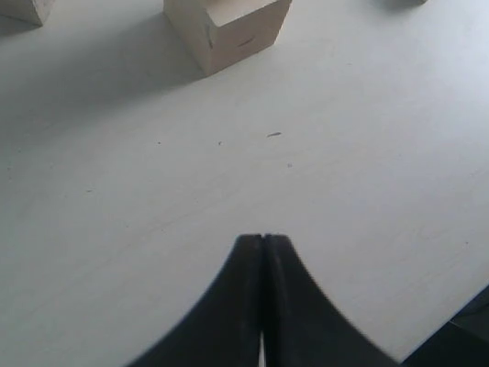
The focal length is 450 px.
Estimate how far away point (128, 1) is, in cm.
43.0
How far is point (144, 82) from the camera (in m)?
0.406
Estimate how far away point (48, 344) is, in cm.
32.3
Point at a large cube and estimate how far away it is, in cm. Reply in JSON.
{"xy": [237, 16], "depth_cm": 35.4}
